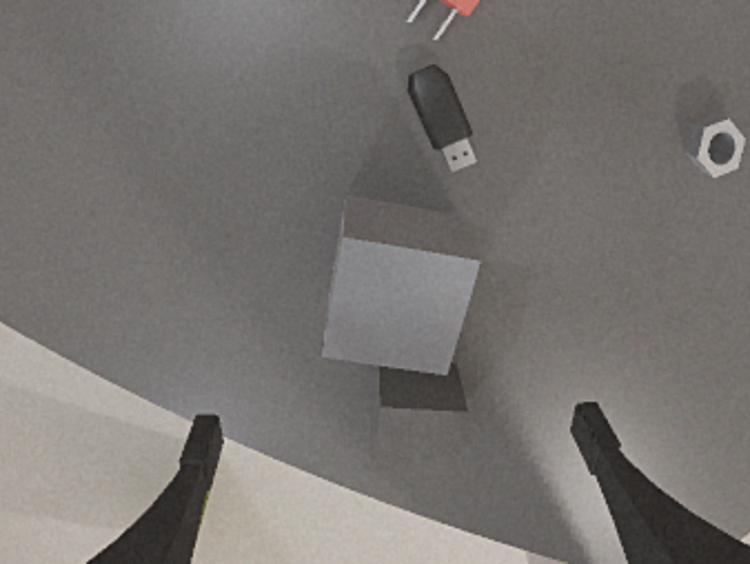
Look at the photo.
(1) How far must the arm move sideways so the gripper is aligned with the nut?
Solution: right 0.170 meters
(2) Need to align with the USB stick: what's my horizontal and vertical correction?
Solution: right 0.026 meters; up 0.052 meters
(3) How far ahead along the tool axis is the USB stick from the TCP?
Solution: 0.135 meters
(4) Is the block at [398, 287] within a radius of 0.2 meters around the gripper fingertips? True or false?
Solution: true
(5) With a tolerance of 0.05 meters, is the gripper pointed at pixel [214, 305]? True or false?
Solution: false
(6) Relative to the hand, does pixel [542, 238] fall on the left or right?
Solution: right
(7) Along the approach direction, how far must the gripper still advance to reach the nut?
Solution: 0.137 meters
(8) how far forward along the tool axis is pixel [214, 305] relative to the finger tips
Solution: 0.148 meters
